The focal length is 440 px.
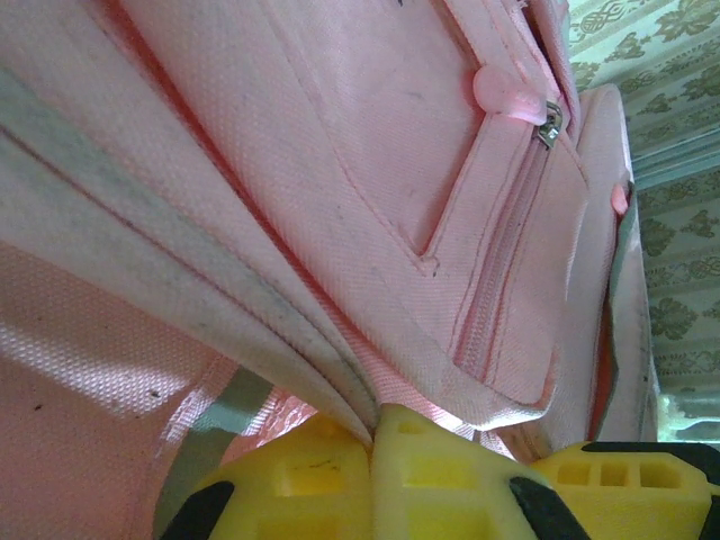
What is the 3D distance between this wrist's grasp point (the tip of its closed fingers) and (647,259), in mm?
803

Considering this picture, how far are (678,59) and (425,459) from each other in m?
0.687

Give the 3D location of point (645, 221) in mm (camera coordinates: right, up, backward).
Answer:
(488, 86, -754)

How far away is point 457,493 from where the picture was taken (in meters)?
0.062

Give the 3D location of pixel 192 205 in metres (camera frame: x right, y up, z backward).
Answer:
(-0.027, 0.010, -0.068)

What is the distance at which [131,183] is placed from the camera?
0.207 feet

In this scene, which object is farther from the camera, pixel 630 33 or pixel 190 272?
pixel 630 33

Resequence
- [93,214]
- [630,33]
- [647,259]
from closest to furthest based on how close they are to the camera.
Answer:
[93,214] < [630,33] < [647,259]

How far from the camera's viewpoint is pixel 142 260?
62mm

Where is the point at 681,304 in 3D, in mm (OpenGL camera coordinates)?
(502, -53, -686)

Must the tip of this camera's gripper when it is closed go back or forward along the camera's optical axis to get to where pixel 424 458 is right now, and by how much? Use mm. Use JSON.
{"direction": "back", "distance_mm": 22}

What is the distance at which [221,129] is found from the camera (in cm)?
7.9

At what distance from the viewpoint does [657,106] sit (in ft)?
2.069

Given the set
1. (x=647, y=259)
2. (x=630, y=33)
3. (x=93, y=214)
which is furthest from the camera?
(x=647, y=259)

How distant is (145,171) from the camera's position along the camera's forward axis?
0.065 meters

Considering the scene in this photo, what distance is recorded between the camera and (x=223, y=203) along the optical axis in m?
0.071

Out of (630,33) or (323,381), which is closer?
(323,381)

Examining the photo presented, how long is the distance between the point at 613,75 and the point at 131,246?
0.677 metres

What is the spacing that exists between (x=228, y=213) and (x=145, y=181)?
13 mm

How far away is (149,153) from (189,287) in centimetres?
2.1

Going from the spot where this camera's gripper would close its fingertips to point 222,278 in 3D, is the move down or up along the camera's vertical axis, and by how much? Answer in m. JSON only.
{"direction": "up", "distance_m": 0.033}

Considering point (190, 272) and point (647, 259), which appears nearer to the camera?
point (190, 272)

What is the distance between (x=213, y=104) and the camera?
78 millimetres

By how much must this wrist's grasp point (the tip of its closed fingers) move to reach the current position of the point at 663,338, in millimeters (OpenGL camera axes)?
(476, -73, -598)

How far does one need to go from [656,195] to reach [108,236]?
88.6 centimetres

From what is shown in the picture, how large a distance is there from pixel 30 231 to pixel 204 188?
24 millimetres

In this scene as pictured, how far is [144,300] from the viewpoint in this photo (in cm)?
6.3
